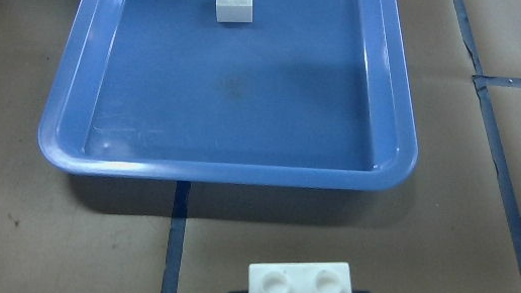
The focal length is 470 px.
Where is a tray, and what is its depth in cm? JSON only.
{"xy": [222, 169], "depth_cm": 31.3}
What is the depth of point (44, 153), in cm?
31.2
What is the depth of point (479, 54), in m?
0.42
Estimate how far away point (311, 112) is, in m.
0.38
